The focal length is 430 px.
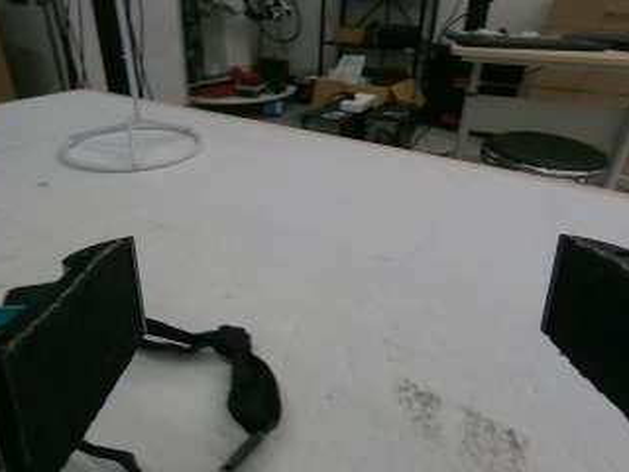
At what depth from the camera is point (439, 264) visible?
26.4 centimetres

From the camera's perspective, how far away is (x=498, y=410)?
0.567ft

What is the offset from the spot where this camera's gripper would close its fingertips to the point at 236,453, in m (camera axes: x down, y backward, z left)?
(0.066, -0.029, 0.030)

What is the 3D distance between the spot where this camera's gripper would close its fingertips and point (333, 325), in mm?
105

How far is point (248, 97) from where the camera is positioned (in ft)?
9.85

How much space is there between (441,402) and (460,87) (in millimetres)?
2830

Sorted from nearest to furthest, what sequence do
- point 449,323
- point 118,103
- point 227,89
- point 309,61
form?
point 449,323 → point 118,103 → point 227,89 → point 309,61

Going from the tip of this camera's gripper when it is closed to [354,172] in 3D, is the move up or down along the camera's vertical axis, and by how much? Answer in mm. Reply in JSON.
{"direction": "up", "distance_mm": 65}

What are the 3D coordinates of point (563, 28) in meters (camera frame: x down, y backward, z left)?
(-1.002, -2.098, -1.198)

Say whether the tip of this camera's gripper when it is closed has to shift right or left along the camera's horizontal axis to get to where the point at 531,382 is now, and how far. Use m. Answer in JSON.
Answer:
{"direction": "right", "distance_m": 0.089}

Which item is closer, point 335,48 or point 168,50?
point 168,50

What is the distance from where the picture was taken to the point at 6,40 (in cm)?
200.5

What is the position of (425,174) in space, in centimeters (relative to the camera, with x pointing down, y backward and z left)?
(-5.7, -39.5, -10.1)

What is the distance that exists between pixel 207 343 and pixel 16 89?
2564 millimetres

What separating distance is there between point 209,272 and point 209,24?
10.232 feet

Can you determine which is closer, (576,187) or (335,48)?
(576,187)

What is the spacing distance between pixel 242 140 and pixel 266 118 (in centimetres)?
266.9

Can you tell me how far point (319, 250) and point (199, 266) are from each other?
74mm

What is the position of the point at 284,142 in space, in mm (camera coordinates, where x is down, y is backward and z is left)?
(-100, -456, 33)

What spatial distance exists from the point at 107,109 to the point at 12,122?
4.41 inches

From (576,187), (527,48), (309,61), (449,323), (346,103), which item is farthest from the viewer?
(309,61)

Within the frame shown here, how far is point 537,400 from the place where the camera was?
17.8 cm

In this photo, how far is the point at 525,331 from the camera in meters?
0.21

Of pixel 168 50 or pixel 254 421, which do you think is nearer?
pixel 254 421

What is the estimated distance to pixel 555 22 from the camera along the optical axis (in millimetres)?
2104

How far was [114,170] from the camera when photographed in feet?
1.21

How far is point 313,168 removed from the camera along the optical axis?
1.294 feet
